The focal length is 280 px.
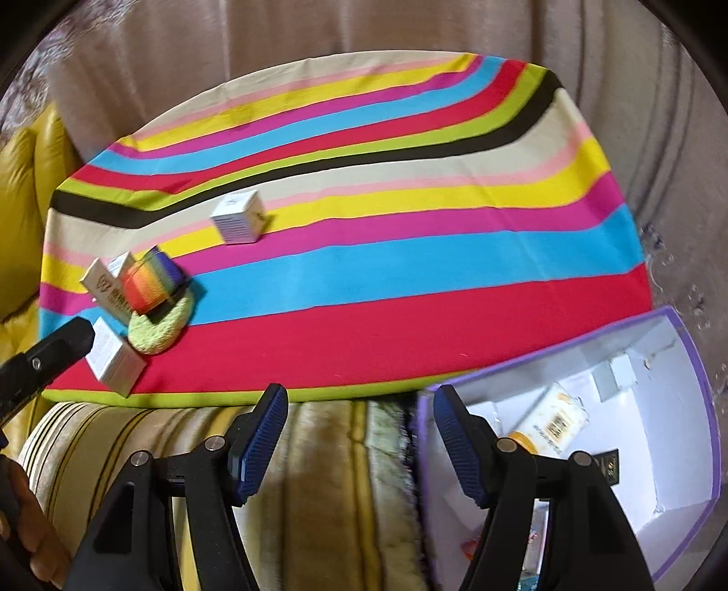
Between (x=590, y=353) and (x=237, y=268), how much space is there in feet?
1.128

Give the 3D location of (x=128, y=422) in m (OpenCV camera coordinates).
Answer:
(-0.176, 0.082, 0.149)

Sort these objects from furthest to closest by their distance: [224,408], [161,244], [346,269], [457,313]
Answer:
[161,244], [346,269], [457,313], [224,408]

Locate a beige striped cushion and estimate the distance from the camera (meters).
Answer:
(319,478), 0.124 meters

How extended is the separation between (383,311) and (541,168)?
0.299m

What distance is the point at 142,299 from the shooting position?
188 mm

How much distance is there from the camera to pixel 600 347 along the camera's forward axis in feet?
0.603

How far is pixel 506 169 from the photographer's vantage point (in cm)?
29.9

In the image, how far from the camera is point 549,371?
0.194 meters

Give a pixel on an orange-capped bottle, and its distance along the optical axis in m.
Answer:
[551, 423], 0.184 m

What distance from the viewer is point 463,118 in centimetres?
35.9

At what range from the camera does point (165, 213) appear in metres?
0.368

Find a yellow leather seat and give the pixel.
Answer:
(23, 182)

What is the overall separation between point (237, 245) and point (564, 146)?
1.377 feet

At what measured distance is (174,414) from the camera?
0.532 feet

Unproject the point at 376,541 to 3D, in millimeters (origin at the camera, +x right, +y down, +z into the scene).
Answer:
(8, 108, 101)

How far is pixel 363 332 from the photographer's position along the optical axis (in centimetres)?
19.5

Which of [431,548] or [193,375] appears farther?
[193,375]

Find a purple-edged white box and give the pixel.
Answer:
(696, 409)

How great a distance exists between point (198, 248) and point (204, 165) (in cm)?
29.8

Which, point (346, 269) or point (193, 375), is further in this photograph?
point (346, 269)
